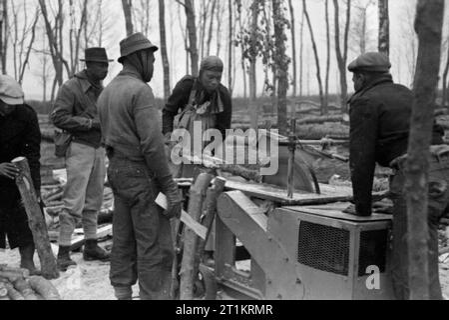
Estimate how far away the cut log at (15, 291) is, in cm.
493.0
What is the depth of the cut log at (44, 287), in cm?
492.6
